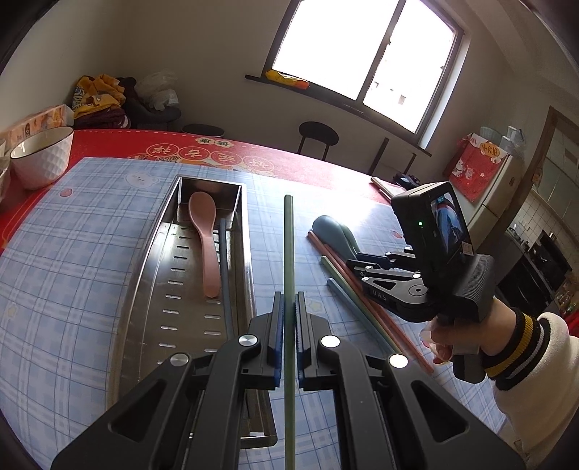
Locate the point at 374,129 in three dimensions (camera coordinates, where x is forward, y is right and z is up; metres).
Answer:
(1.339, 0.605, 0.774)

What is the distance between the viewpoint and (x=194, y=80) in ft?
2.948

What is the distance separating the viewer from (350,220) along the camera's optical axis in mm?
405

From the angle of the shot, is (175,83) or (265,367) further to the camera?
(175,83)

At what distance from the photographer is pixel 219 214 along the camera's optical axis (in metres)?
0.287

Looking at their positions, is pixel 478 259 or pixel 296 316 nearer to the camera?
pixel 296 316

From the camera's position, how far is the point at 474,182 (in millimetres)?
1310

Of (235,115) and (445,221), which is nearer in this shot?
(445,221)

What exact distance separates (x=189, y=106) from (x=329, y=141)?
84.3 centimetres

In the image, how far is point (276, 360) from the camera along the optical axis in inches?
2.92

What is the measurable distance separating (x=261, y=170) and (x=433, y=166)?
6.146ft

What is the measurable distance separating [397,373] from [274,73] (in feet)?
4.440

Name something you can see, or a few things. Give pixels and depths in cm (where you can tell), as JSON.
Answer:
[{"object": "red tablecloth", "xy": [253, 152], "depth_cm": 52.7}, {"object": "white faceted ceramic bowl", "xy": [42, 156]}, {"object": "pink plastic spoon", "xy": [206, 235], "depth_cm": 23.1}, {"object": "green chopstick", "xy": [288, 246], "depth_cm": 14.3}, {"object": "dark grey-blue chopstick", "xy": [224, 268], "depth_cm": 22.0}, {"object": "blue plaid table mat", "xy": [91, 203]}]

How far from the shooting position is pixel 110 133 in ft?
1.295

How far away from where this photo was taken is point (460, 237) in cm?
15.6

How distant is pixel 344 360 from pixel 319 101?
140.2 centimetres

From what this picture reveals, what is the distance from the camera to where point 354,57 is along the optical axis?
107.5 cm

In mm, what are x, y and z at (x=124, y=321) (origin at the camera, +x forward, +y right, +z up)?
(108, -105, -53)
